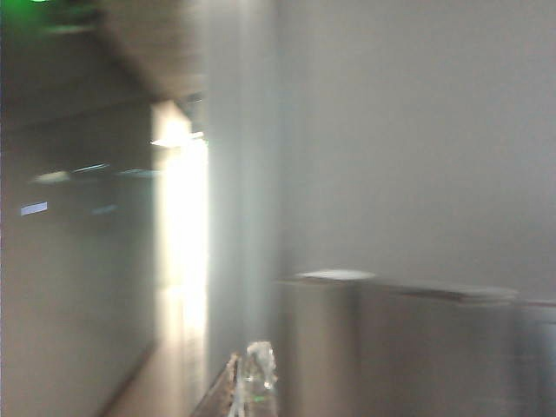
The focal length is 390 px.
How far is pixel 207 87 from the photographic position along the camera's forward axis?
233 mm

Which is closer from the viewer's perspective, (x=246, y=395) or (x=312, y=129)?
(x=246, y=395)

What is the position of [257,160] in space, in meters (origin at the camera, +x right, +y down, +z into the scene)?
(-0.015, -0.027, 0.228)

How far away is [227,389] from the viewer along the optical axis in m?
0.080

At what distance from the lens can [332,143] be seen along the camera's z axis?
0.217m

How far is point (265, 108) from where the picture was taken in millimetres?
228

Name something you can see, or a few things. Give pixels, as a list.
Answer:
- grey wall (407, 129)

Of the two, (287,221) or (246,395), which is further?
(287,221)

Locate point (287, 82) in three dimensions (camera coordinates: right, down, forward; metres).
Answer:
(0.003, -0.071, 0.226)

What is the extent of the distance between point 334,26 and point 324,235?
0.115 metres

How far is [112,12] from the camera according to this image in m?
2.437

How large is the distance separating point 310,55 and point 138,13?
2.634 meters

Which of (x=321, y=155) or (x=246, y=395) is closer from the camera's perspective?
(x=246, y=395)

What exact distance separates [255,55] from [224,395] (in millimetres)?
196

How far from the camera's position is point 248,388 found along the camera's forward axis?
81 mm

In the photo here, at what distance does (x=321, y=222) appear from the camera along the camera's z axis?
0.712ft

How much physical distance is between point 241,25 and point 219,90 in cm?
4.0

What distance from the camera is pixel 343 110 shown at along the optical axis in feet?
0.704
